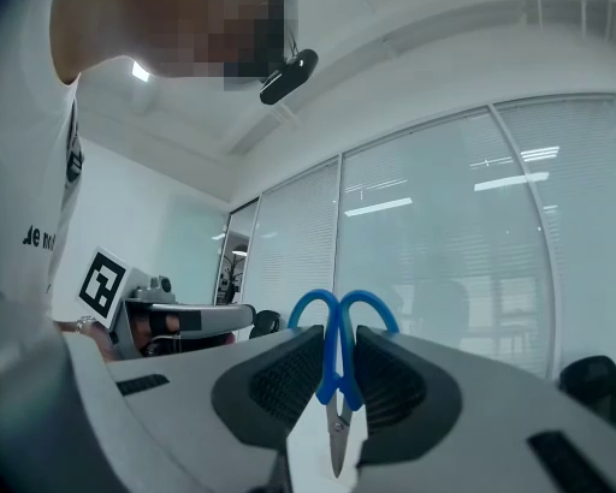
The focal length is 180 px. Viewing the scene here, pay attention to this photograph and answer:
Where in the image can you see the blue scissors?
(338,360)

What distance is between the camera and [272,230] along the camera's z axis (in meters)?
1.628

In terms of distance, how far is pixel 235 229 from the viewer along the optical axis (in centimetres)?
241.2

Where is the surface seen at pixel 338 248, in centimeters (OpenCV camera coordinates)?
(18.4, 1.1, 108.5)

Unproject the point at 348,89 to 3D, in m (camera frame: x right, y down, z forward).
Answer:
(0.347, -1.574, 1.446)

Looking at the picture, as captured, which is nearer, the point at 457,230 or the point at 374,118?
the point at 457,230

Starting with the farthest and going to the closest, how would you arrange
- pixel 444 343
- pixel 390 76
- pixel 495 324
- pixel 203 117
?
pixel 203 117 → pixel 390 76 → pixel 444 343 → pixel 495 324

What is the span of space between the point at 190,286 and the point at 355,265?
7.120ft

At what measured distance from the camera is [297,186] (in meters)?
1.546

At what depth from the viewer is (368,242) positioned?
0.954m

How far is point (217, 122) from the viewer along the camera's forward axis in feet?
7.380

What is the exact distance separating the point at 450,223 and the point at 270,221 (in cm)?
143.3

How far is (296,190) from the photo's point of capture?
60.58 inches

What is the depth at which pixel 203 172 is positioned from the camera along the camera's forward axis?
242.1 cm

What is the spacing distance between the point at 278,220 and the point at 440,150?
4.322 feet

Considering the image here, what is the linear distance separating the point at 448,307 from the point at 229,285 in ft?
8.149

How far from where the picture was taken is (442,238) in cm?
68.6

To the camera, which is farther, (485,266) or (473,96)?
(473,96)
